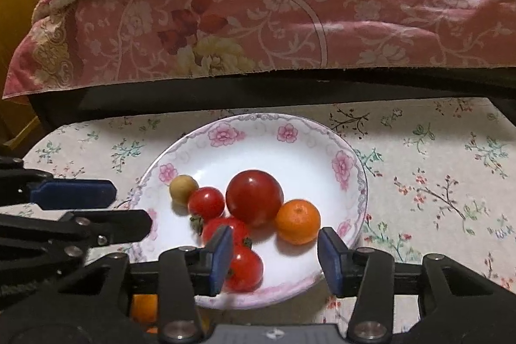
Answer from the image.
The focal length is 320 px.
Jaw opening for the large tomato at pixel (255, 198)?
a: 6.9 cm b: 4.1 cm
b
Tell me how far into the scene the small tomato at pixel (207, 204) sits, measured from the camera.
a: 24.0 cm b: 34.1 cm
a
The pale yellow-brown round fruit and the mandarin: which is further from the camera?
a: the pale yellow-brown round fruit b: the mandarin
a
The mandarin at pixel (298, 221) to the pale yellow-brown round fruit at pixel (183, 189), how far?
a: 10.0 cm b: 4.9 cm
a
